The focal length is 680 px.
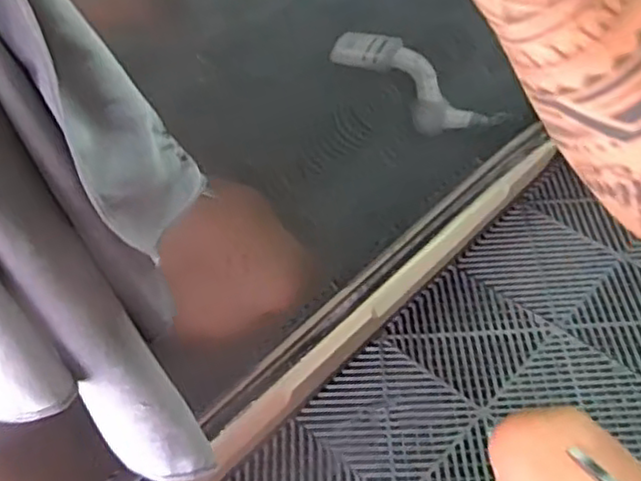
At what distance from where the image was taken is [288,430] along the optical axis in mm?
1041

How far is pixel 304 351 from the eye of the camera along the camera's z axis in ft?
2.405

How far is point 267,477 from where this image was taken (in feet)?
3.258

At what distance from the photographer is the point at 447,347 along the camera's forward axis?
3.727 ft

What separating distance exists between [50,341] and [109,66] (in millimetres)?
125

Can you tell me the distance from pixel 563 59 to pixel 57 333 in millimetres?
238

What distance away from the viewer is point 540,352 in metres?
1.120

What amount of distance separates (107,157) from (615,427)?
96.0cm

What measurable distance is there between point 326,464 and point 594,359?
45.6 cm

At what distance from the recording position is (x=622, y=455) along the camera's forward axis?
61.7cm

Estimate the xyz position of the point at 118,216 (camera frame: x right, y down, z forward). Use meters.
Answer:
(-0.089, -0.010, 0.291)

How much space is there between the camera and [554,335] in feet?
3.723

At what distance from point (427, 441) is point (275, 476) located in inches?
9.20

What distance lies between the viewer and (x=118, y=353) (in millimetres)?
324

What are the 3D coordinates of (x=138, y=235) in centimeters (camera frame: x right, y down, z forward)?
(-8.3, -0.2, 30.2)

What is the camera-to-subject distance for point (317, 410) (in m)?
1.062

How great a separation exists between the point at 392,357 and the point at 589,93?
0.886m

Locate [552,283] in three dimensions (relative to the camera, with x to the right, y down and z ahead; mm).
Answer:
(398, 78, 1203)
